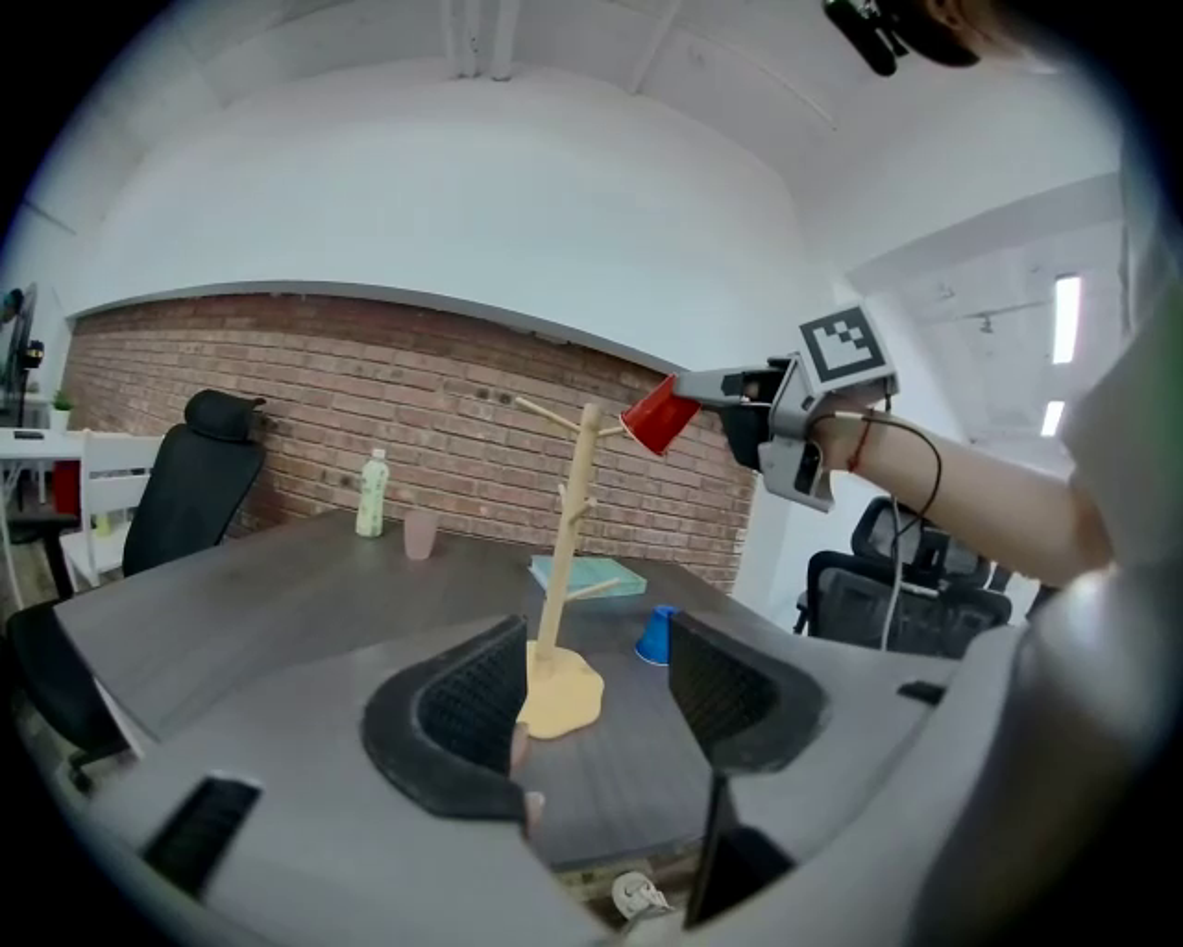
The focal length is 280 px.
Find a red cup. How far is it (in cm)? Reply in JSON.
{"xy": [657, 413], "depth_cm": 27.3}
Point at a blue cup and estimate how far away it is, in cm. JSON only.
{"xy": [657, 635], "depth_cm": 39.5}
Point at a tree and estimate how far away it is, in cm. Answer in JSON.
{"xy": [564, 557], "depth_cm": 28.9}
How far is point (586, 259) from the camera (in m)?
0.748
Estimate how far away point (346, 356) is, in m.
0.694
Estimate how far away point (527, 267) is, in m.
0.704
